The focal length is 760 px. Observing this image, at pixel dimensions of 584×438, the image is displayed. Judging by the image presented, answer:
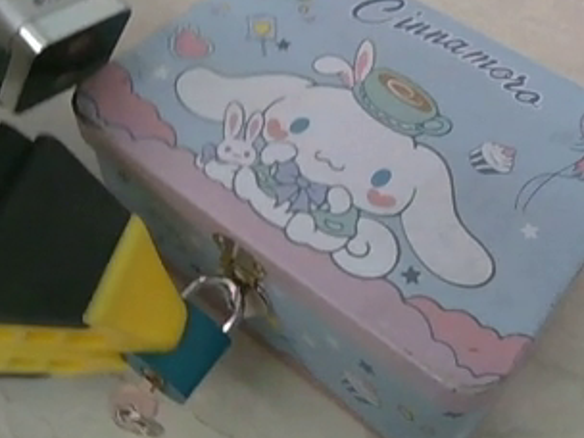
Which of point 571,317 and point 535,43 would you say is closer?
point 571,317

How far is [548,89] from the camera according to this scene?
0.879 feet

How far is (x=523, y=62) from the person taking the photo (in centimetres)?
27.6

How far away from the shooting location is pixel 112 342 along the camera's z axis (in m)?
0.220

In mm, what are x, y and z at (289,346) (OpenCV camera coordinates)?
(0, 44, 273)

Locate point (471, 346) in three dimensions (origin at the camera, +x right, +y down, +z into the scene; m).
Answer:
(0.051, 0.035, 0.212)

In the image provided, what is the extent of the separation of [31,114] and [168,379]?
18.2cm

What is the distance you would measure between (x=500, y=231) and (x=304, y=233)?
0.200 ft

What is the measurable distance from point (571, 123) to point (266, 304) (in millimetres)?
123

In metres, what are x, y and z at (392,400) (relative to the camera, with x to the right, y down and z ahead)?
(0.032, 0.056, 0.240)

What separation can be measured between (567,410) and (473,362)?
92 mm

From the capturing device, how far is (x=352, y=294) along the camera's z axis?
0.222 meters

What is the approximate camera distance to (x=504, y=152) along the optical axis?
25.1 cm

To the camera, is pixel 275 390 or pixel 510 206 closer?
pixel 510 206

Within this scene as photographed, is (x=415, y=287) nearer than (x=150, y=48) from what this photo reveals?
Yes

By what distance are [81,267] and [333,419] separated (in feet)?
0.380

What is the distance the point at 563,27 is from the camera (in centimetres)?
40.1

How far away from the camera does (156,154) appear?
25.0 centimetres

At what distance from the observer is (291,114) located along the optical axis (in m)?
0.260

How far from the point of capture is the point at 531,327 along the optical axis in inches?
8.46

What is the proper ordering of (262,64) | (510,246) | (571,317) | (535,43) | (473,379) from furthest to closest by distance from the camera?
1. (535,43)
2. (571,317)
3. (262,64)
4. (510,246)
5. (473,379)

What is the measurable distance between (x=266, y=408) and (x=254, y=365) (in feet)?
0.055

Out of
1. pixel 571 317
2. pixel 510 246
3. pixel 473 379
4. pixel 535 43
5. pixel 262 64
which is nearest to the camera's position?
pixel 473 379
